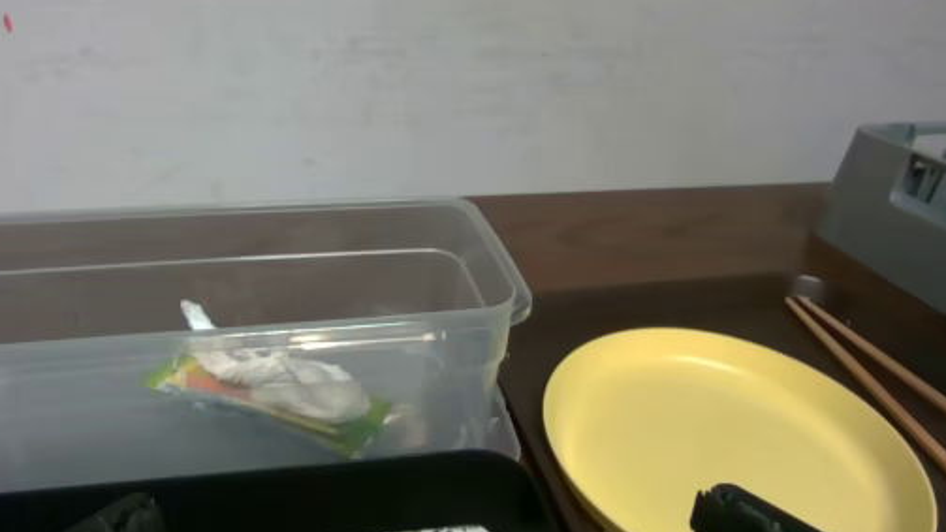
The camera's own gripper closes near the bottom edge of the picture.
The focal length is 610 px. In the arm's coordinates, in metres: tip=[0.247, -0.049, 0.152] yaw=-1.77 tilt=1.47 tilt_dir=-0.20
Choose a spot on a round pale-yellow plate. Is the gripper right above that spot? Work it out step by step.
Round pale-yellow plate: pixel (687, 410)
Going straight down, the gripper lands: below the picture
Error right in the picture ≈ 0.159 m
Error up in the picture ≈ 0.206 m
Picture right, in the arm's axes = (cos(yaw), sin(yaw)) = (cos(-1.77), sin(-1.77)) = (-0.198, -0.980)
Picture up, in the arm's axes = (-sin(yaw), cos(yaw)) = (0.980, -0.198)
Move = error right * picture right + error up * picture up = 0.159 * (-0.198, -0.980) + 0.206 * (0.980, -0.198) = (0.170, -0.197) m
New position = tip + move = (0.247, -0.049) + (0.170, -0.197) = (0.417, -0.246) m
Length of the move = sqrt(0.170^2 + (-0.197)^2) = 0.260 m
Lined up (within 0.02 m)? 0.260 >= 0.02, so no
